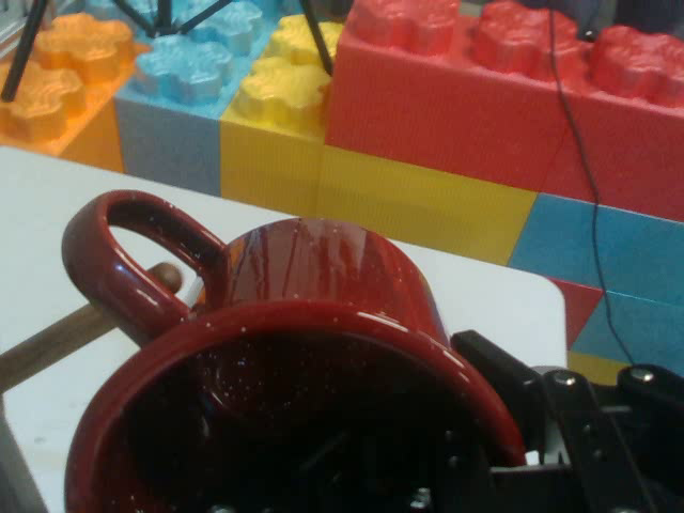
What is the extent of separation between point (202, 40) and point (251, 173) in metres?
0.238

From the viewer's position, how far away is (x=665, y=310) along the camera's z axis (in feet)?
3.297

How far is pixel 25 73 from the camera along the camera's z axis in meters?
0.872

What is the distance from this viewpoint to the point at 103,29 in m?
0.963

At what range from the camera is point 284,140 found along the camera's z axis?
90.8 cm

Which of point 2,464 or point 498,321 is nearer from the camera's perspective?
point 2,464

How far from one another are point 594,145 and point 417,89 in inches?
9.45

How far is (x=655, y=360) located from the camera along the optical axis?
1084mm

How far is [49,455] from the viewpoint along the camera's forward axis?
447mm

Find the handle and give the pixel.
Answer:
(123, 262)

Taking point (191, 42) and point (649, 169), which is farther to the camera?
point (191, 42)

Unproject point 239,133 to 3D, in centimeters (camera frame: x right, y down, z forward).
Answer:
(-14.4, -17.3, 91.1)

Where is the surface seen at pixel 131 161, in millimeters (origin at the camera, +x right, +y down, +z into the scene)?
(-317, -142, 979)

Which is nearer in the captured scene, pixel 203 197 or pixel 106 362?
pixel 106 362

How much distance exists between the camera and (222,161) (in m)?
0.951

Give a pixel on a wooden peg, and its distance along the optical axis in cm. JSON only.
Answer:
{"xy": [75, 326], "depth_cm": 17.3}

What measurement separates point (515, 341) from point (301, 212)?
0.489 meters

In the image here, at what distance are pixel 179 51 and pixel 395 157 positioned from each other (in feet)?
1.163

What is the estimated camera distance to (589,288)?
1.013 metres
